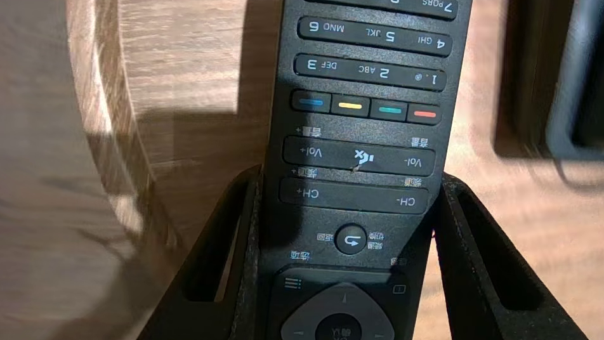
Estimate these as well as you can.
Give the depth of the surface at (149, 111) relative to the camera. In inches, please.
7.0 inches.
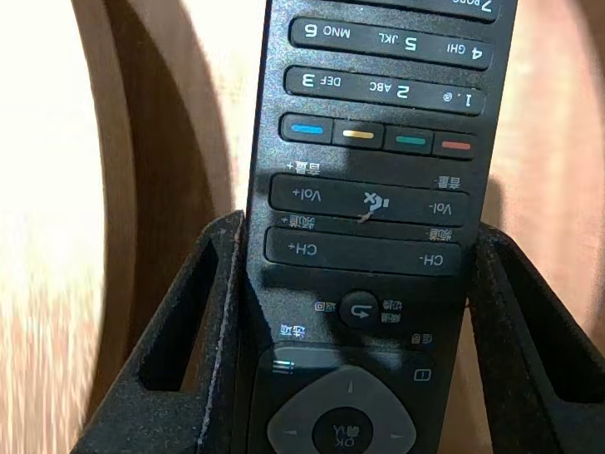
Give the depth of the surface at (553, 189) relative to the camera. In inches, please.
8.4 inches.
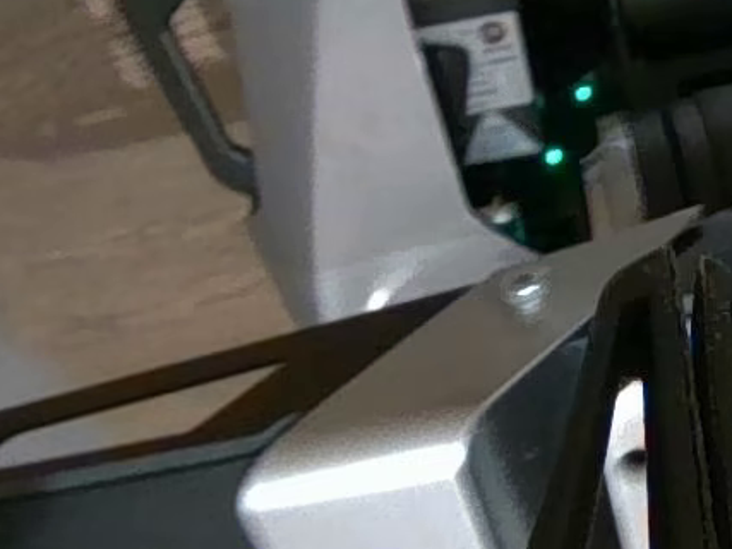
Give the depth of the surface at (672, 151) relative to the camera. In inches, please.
13.9 inches.
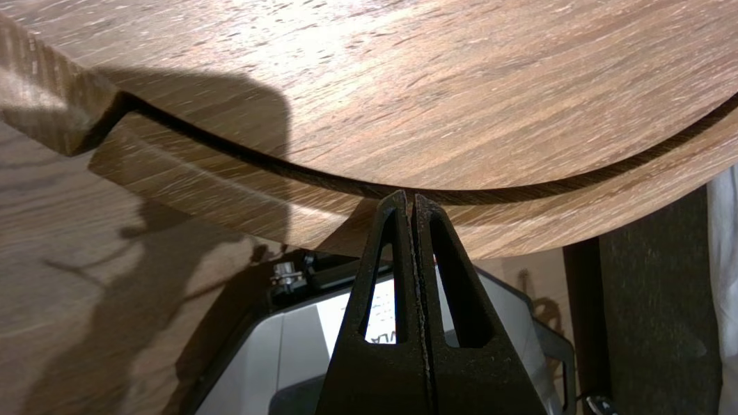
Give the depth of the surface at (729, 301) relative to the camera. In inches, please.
21.9 inches.
